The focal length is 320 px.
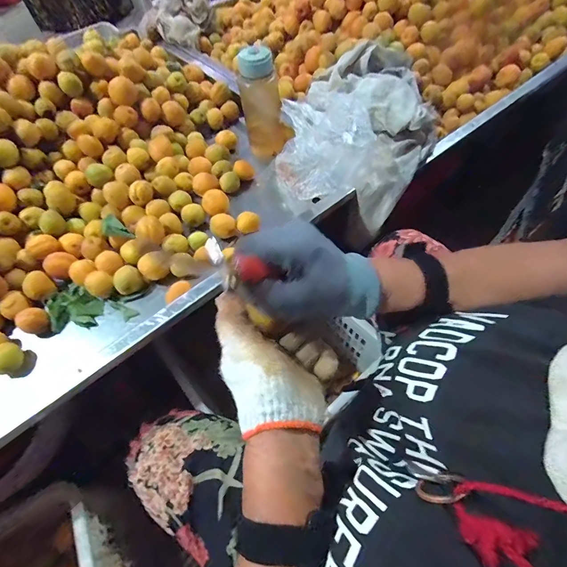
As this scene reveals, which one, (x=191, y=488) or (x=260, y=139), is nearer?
(x=191, y=488)

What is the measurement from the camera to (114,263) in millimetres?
576

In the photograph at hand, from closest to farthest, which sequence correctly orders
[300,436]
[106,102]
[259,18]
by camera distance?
1. [300,436]
2. [106,102]
3. [259,18]

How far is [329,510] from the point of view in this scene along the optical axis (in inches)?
8.64

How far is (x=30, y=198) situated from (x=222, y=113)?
464 mm

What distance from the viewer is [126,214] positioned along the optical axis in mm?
609

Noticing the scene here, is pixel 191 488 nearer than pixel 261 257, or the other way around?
pixel 261 257

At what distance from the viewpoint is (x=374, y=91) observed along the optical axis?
0.596m

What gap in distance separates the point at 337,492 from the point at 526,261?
10.69 inches

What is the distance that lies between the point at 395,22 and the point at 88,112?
2.617 ft

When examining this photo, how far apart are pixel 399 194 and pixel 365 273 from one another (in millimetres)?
395

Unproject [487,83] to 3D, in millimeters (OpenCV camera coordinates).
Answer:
(540, -529, 850)

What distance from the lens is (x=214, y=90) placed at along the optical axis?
808mm

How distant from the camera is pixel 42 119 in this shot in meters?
0.662

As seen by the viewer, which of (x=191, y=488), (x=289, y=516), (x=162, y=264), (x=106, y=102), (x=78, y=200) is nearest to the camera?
(x=289, y=516)

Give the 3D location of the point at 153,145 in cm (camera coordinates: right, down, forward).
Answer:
(-28.0, -29.6, 69.0)

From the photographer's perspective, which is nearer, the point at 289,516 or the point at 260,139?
the point at 289,516

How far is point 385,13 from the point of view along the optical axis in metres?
0.807

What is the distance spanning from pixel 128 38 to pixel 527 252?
121.9 cm

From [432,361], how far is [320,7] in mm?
1031

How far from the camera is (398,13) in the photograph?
2.688 feet

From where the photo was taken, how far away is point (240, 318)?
0.844 ft

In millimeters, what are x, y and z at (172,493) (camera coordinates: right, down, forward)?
(-137, 259, 397)
